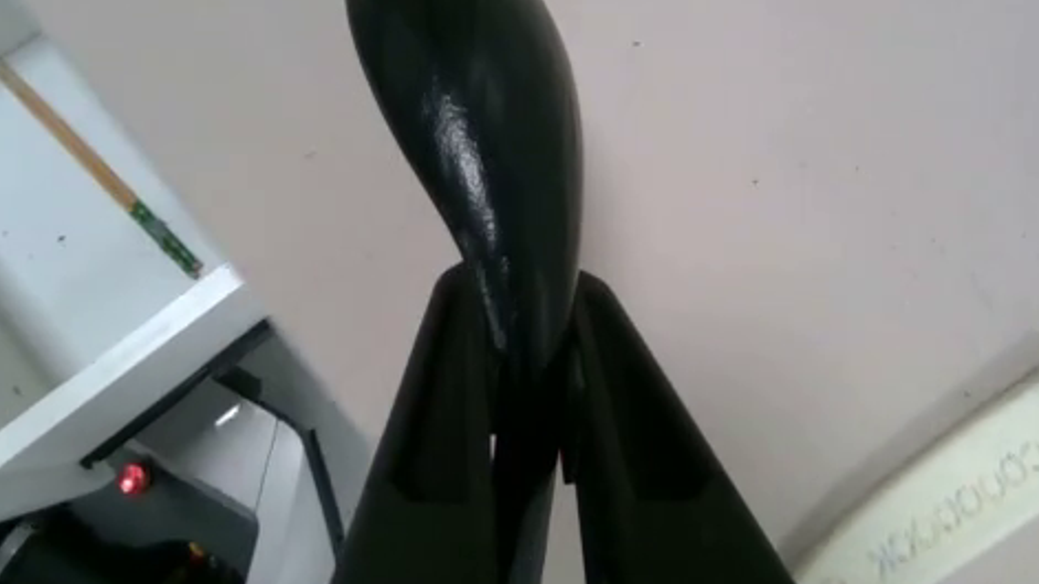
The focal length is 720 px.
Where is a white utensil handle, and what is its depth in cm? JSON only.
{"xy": [995, 492], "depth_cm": 17.2}
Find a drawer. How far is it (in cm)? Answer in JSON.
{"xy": [14, 285], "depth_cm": 56.3}
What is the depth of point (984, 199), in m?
0.19
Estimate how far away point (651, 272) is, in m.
0.18
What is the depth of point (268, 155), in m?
0.17
